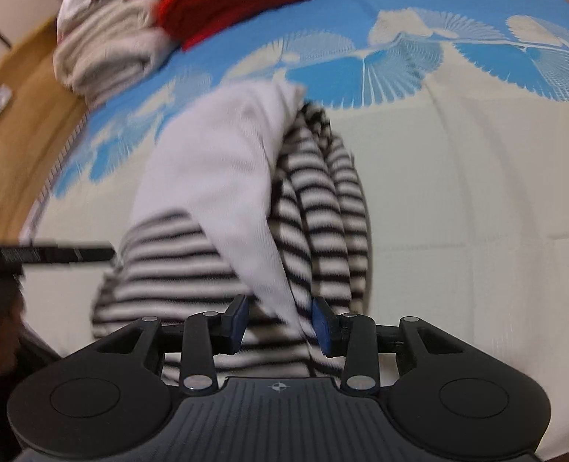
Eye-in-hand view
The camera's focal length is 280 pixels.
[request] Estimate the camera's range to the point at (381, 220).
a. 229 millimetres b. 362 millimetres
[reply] a
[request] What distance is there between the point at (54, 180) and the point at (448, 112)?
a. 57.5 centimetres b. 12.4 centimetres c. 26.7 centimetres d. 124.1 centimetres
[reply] d
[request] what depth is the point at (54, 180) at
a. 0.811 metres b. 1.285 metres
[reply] a
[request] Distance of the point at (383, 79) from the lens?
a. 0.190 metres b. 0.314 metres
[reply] b
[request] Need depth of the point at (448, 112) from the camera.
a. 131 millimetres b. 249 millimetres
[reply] b
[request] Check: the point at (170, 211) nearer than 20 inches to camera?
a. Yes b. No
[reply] a
